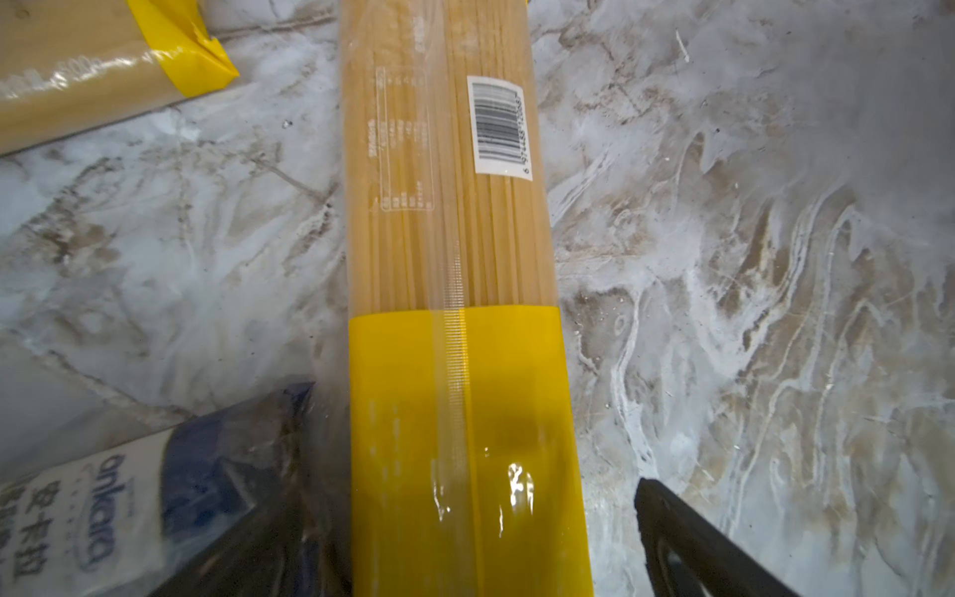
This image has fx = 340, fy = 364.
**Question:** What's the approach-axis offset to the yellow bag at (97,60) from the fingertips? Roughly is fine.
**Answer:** Approximately 8 centimeters

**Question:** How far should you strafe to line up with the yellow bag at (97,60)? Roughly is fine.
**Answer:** 13 centimeters to the left

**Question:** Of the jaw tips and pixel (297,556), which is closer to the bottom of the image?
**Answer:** Pixel (297,556)

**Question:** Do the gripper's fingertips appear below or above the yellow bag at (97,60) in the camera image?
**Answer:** Below

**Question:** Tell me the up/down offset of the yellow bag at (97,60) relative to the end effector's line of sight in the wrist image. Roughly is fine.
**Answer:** 11 centimeters up

